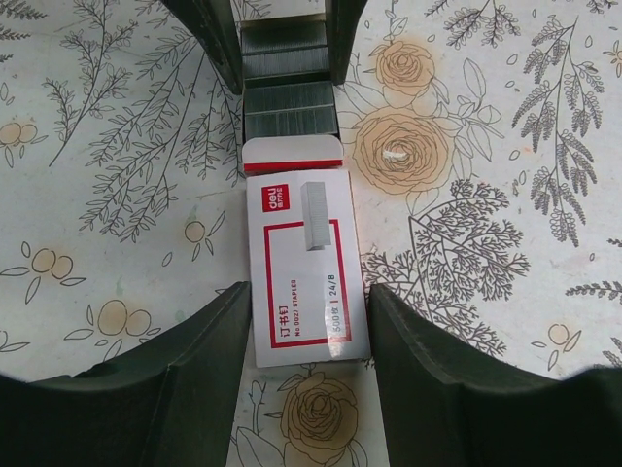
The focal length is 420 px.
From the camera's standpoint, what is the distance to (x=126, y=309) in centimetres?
15.3

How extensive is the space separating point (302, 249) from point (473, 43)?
0.126m

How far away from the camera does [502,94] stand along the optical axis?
178mm

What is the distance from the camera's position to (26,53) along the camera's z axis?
0.190 m

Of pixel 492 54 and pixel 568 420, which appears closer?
pixel 568 420

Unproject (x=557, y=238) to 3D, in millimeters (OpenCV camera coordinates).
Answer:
(94, 2, 158)

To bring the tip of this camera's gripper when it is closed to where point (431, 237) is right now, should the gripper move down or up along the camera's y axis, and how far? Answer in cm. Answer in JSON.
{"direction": "up", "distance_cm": 1.9}

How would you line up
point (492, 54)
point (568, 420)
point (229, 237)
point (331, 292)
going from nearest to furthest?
point (568, 420) < point (331, 292) < point (229, 237) < point (492, 54)

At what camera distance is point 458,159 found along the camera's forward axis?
0.554ft

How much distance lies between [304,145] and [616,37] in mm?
153

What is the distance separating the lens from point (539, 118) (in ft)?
0.570

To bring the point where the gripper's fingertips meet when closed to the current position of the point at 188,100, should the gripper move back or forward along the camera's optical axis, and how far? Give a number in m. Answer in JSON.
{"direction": "forward", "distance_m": 0.031}

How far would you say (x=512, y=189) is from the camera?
164mm

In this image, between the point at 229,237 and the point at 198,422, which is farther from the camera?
the point at 229,237

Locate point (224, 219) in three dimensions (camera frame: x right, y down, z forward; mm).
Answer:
(-33, -5, 163)

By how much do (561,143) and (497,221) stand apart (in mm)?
46

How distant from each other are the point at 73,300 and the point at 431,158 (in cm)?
14.8

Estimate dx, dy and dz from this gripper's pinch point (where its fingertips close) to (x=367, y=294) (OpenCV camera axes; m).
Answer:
(0.021, 0.002, 0.004)

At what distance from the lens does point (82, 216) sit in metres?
0.165

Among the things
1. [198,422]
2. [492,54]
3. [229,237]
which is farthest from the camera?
[492,54]

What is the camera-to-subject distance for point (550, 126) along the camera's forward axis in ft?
0.565

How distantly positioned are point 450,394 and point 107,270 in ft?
0.448

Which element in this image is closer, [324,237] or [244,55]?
[324,237]

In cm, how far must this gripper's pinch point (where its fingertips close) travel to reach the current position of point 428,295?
4.3

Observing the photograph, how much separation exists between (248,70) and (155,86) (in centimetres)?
4.3

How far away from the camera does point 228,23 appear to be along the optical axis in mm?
143

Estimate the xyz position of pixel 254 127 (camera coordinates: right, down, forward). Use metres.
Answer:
(-0.022, -0.041, 0.163)
